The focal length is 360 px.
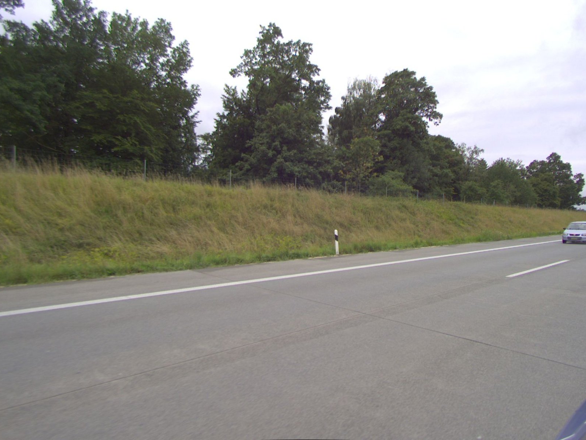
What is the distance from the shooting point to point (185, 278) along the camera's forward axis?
30.0 ft

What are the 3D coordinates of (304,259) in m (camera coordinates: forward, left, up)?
(13.44, -0.43, -1.39)

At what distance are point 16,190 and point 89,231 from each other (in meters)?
3.18

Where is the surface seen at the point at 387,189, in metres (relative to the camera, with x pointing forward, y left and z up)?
(38.28, -10.08, 3.10)

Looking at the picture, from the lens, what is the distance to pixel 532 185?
77577 mm

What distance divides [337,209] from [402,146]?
26.4 meters

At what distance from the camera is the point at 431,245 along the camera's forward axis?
19.7m

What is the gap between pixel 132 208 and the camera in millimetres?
16202

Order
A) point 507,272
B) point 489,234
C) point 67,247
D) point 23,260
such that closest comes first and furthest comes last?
point 507,272 → point 23,260 → point 67,247 → point 489,234

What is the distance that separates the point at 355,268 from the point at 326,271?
3.54ft

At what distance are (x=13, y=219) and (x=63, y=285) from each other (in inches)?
263

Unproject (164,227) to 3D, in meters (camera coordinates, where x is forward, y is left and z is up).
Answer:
(16.03, 5.56, -0.32)

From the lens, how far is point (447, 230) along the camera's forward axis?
30.7 meters

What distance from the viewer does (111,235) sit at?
14529mm

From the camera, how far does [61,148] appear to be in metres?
42.9

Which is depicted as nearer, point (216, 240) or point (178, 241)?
point (178, 241)

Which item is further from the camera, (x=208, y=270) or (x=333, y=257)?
(x=333, y=257)

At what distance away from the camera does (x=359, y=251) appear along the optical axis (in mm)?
16828

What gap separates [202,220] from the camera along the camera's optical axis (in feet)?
57.2

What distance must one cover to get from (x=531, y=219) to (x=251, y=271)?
161 ft

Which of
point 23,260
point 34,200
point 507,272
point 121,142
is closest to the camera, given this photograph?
point 507,272

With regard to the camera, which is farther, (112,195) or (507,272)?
(112,195)

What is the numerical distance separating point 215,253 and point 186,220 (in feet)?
15.8
